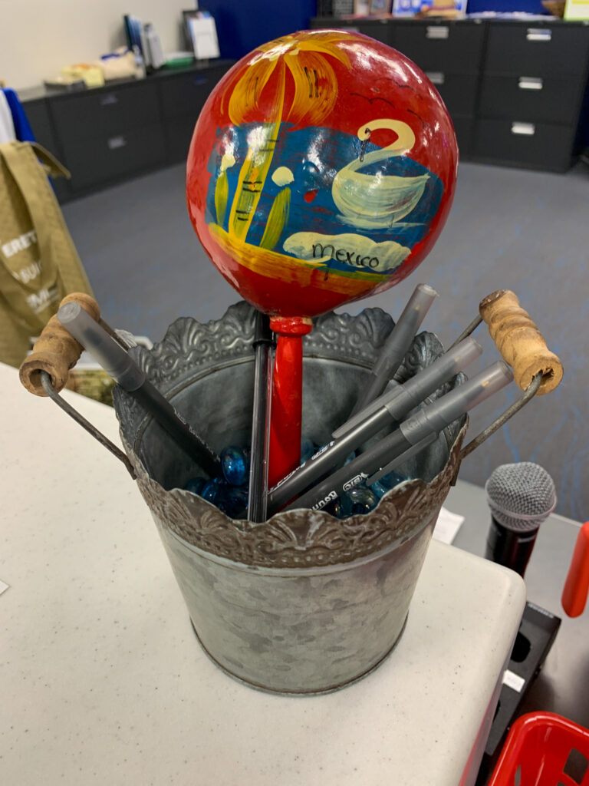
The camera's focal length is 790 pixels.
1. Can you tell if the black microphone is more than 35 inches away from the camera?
no
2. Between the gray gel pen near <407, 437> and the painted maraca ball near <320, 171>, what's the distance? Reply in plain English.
Around 4.8 inches.
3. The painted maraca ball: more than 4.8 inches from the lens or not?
yes
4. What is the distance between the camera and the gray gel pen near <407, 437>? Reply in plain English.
The depth is 13.7 inches.
